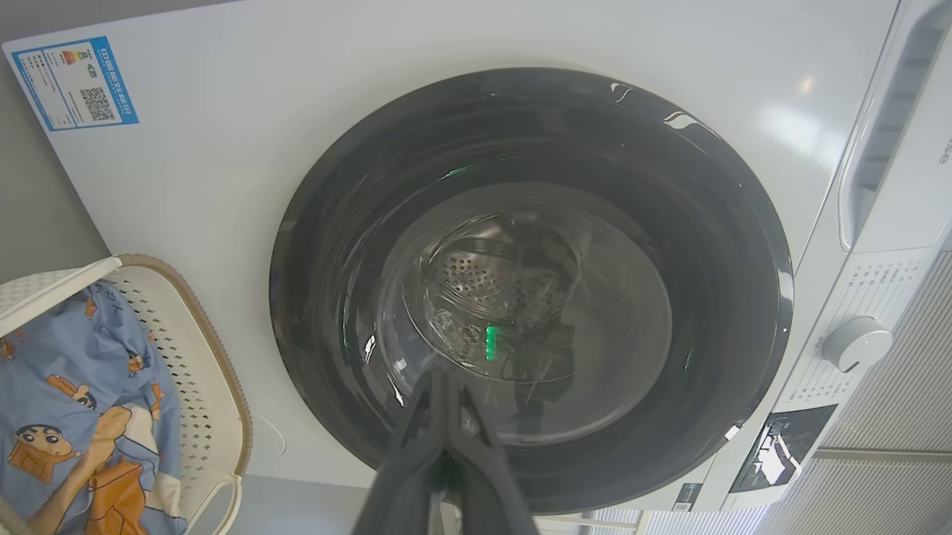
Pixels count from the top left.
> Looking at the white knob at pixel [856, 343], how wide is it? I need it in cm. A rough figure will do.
5
